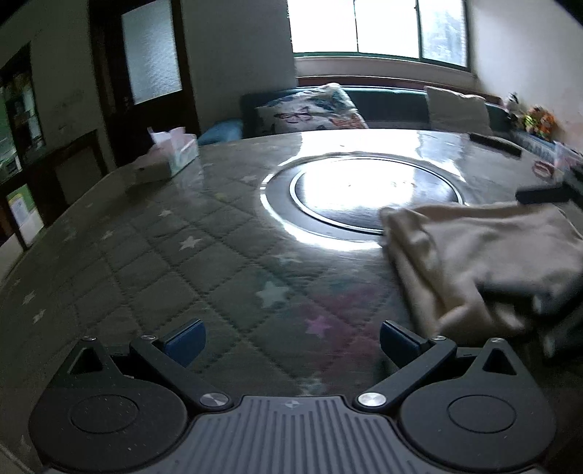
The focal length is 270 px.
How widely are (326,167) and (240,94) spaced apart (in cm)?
173.4

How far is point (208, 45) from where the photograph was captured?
1452 millimetres

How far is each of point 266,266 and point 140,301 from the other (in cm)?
11.4

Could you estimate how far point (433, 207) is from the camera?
23.0 cm

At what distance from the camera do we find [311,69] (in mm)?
2083

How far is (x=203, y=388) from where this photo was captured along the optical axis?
2.63 inches

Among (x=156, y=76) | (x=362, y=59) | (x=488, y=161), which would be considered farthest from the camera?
(x=362, y=59)

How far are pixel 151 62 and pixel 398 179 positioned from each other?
2568 mm

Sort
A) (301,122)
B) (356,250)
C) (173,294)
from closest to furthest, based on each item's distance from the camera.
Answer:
(173,294)
(356,250)
(301,122)

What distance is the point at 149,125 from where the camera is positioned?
6.289 ft

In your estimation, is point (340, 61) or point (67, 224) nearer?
point (67, 224)

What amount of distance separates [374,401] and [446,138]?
2.267 ft

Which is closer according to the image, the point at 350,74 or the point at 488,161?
the point at 488,161

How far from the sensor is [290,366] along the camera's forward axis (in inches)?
5.96

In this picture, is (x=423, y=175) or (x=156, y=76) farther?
(x=156, y=76)

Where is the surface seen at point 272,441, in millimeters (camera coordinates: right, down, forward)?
(-4, 39, 47)

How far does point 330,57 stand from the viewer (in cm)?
201.8

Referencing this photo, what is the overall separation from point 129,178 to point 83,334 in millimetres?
438

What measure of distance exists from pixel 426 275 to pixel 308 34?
2.805m

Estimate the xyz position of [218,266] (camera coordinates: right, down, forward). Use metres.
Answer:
(-0.066, 0.009, 0.231)

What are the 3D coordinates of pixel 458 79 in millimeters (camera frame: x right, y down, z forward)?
(1778, -1909, 2054)

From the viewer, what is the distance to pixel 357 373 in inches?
5.65

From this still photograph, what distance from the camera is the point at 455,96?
1.517 m
